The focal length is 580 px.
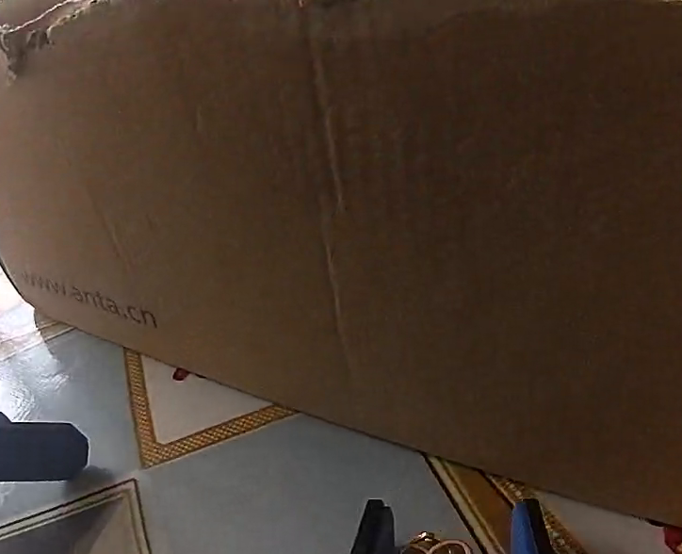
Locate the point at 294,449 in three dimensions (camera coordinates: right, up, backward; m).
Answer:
(-0.013, -0.044, -0.146)

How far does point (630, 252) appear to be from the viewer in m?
0.08

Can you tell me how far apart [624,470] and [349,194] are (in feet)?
0.26

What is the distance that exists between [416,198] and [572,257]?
2.6cm

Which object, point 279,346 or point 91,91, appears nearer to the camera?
point 91,91

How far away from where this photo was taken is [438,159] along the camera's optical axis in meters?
0.08

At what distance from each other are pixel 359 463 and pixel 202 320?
54mm

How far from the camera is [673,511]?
0.349ft

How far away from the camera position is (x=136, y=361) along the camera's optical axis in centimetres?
18.1

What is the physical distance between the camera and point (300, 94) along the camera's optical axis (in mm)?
89

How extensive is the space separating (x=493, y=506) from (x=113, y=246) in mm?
117

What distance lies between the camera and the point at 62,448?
0.14m

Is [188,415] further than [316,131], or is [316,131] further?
[188,415]

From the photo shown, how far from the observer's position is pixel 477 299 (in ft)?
0.32

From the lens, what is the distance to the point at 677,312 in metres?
0.08

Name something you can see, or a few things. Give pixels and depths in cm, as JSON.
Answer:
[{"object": "cardboard box", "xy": [534, 253], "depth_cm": 8.6}]

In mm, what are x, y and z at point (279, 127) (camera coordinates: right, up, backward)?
(-11, 25, -95)

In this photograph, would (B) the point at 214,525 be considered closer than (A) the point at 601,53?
No
